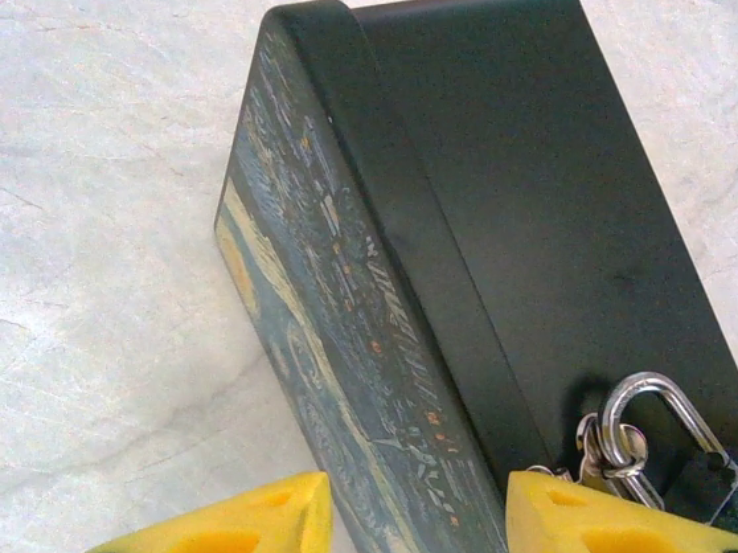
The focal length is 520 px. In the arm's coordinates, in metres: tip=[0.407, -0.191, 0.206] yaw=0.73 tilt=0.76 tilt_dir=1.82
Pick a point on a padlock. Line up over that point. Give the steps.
Padlock: at (721, 491)
Going straight down, the gripper lands at: (267, 443)
Offset right in the image ≈ 0.070 m
Offset up in the image ≈ -0.002 m
Image right, in the arm's axes = (cos(yaw), sin(yaw)) = (cos(0.73), sin(0.73)) = (0.745, 0.667)
Image up, in the arm's axes = (-sin(yaw), cos(yaw)) = (-0.667, 0.745)
Move = offset right × image right + offset up × image up = 0.070 × (0.745, 0.667) + (-0.002) × (-0.667, 0.745) = (0.053, 0.045) m
Goal = tip + move = (0.407, -0.191) + (0.053, 0.045) = (0.460, -0.146) m
Distance to move = √(0.053² + 0.045²) = 0.070 m
Lined up before moving (within 0.02 m)? 0.070 ≥ 0.02, so no
